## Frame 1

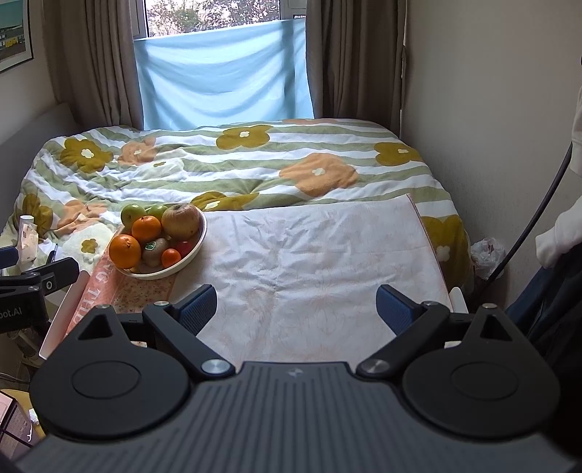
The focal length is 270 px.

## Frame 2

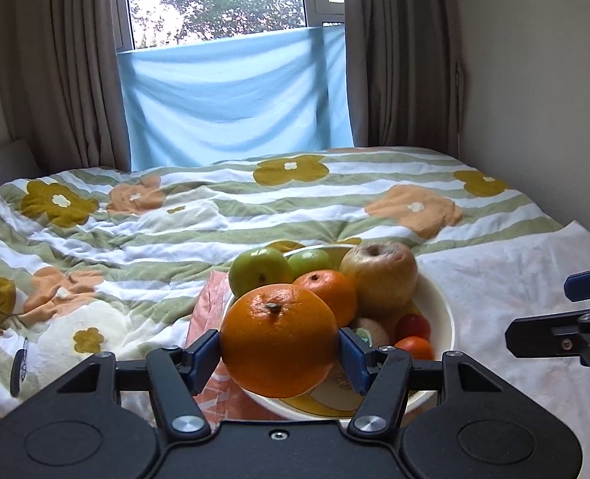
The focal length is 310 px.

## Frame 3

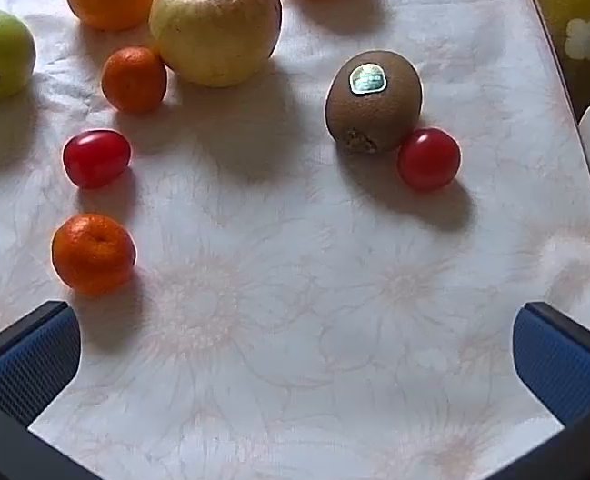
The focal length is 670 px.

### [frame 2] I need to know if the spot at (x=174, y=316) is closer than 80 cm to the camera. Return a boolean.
true

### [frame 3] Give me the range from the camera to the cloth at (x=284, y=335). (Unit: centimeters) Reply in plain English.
The z-distance from the camera to the cloth at (x=284, y=335) is 30.5 cm.

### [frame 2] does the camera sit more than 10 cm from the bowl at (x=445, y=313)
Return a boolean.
true

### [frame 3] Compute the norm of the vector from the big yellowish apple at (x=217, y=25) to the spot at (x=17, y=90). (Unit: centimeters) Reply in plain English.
The vector from the big yellowish apple at (x=217, y=25) to the spot at (x=17, y=90) has a length of 12.7 cm.

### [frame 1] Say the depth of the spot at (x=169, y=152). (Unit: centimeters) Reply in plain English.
Along the camera's viewing axis, the spot at (x=169, y=152) is 116.0 cm out.

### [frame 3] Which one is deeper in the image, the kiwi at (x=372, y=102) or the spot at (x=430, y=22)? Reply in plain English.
From the camera's viewpoint, the farther of the spot at (x=430, y=22) and the kiwi at (x=372, y=102) is the spot at (x=430, y=22).

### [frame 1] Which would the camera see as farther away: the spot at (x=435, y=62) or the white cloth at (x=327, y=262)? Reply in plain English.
From the camera's viewpoint, the farther of the spot at (x=435, y=62) and the white cloth at (x=327, y=262) is the spot at (x=435, y=62).

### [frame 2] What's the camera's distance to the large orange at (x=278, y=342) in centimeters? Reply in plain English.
From where the picture was taken, the large orange at (x=278, y=342) is about 11.8 cm away.

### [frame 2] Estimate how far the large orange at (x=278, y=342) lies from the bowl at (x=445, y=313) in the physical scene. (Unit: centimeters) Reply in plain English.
Between the bowl at (x=445, y=313) and the large orange at (x=278, y=342), the distance is 18.0 cm.

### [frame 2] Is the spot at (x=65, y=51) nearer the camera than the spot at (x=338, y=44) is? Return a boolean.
true

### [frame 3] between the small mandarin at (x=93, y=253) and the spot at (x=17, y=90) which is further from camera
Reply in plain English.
Given the small mandarin at (x=93, y=253) and the spot at (x=17, y=90), the farther one from the lens is the spot at (x=17, y=90).

